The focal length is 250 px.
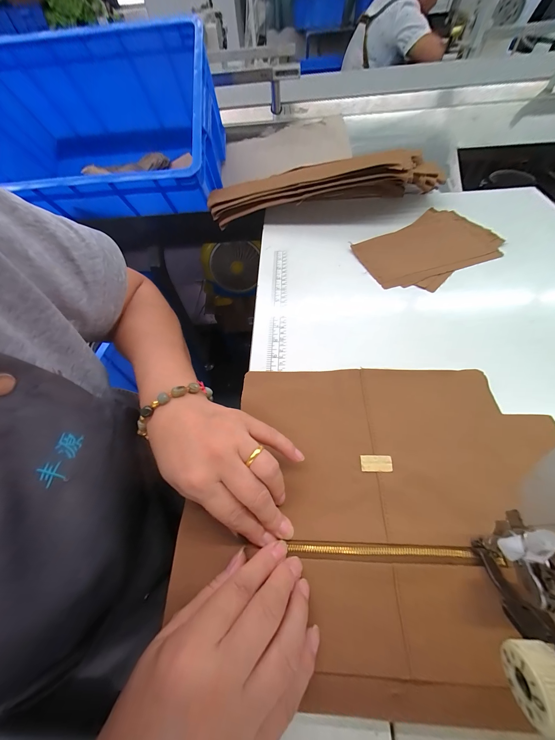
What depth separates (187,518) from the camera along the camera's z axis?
0.706 ft

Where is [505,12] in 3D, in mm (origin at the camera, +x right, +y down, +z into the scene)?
(864, -1354, 930)

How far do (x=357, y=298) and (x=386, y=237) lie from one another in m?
0.113

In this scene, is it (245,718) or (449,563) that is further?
(449,563)

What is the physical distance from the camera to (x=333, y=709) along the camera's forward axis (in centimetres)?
15.6

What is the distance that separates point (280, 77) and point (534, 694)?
3.208 feet

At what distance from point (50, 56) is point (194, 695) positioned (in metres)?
1.005

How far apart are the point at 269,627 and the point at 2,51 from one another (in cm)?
107.0

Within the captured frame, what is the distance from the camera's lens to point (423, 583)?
183 millimetres

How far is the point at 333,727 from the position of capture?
155mm

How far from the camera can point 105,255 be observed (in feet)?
0.824

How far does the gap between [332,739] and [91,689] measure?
0.990ft

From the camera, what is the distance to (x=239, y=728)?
124 mm

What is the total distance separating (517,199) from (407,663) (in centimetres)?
70.1

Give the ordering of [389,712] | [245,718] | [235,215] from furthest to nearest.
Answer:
1. [235,215]
2. [389,712]
3. [245,718]

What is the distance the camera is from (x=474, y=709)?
15.3 cm

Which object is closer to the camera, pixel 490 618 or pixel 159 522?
pixel 490 618

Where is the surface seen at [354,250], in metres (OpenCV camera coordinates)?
(0.128, -0.198, 0.409)

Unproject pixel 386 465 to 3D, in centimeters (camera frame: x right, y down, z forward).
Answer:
(10.2, 8.9, 22.9)

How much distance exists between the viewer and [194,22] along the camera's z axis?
47.9 centimetres

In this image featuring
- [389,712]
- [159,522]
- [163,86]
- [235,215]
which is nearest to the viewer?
[389,712]

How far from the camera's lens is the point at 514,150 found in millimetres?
653

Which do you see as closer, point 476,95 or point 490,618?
point 490,618
